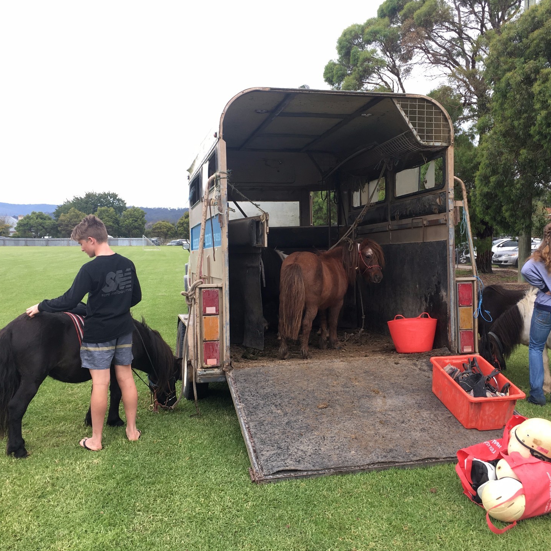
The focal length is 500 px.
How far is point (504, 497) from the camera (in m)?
2.63
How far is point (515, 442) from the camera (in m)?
2.89
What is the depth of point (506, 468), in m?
2.77
